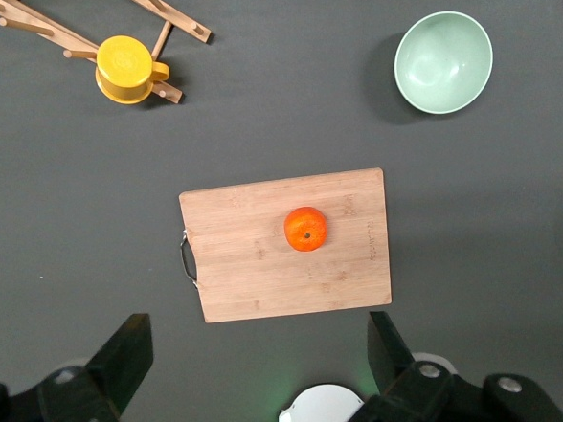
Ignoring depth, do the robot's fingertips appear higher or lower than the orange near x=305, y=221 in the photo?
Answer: Lower.
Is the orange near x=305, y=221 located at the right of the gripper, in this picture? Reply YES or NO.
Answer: YES
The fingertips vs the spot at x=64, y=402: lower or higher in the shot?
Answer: Higher.
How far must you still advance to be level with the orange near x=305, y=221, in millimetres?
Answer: Approximately 391 millimetres.
